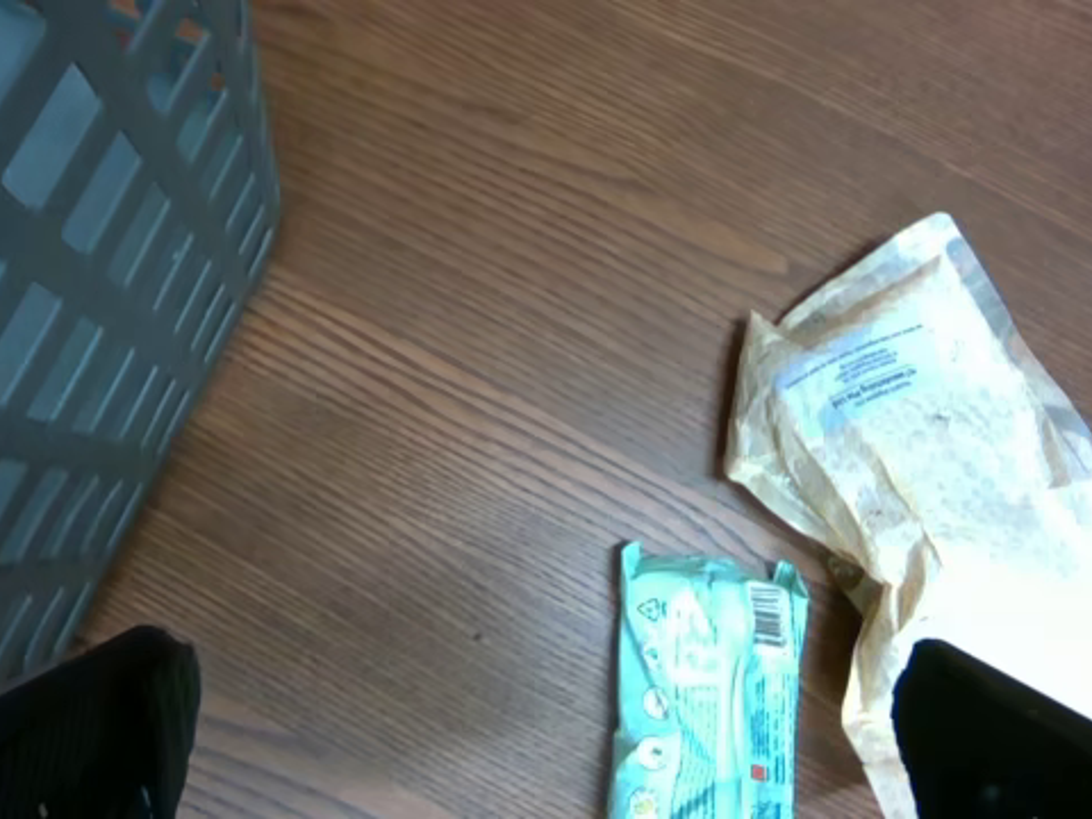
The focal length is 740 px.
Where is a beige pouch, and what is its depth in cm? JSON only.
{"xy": [915, 447], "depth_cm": 29.1}
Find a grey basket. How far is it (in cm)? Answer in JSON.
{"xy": [46, 203], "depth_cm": 14.4}
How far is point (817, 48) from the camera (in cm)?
38.0
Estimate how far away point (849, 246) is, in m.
0.360
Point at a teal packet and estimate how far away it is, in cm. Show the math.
Location: (713, 622)
Opposite edges: (620, 680), (797, 688)
Size in pixels = sqrt((797 - 620)^2 + (688 - 680)^2) = 177 px
Actual size: about 7.0 cm
Distance from the camera = focal length * actual size / size in pixels = 740 * 7.0 / 177 = 29.3 cm
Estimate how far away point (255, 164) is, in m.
0.251
